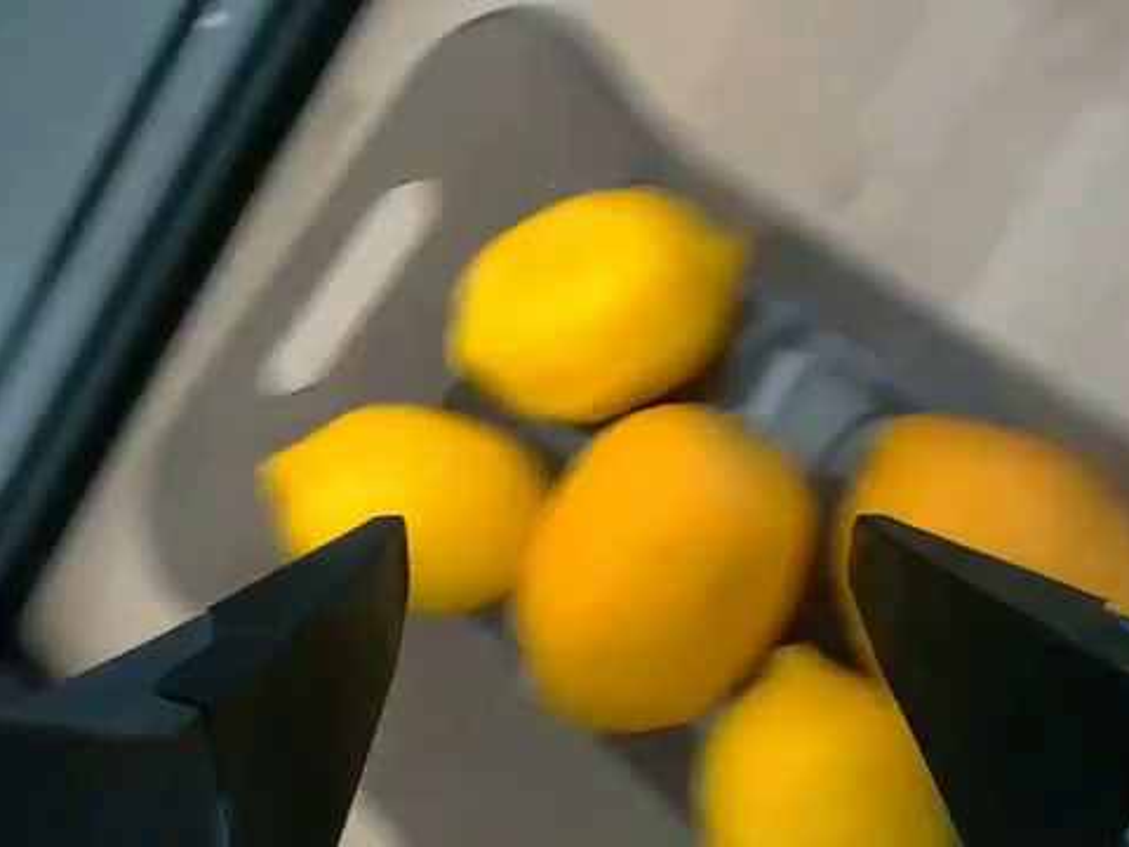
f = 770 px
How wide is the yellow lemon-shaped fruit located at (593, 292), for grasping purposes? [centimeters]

5.9 cm

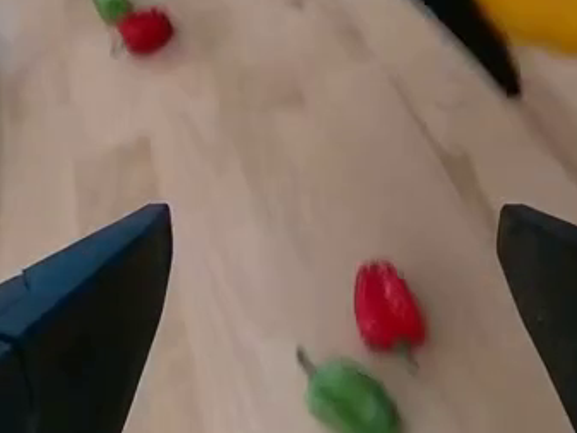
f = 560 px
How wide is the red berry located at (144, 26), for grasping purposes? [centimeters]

3.1 cm

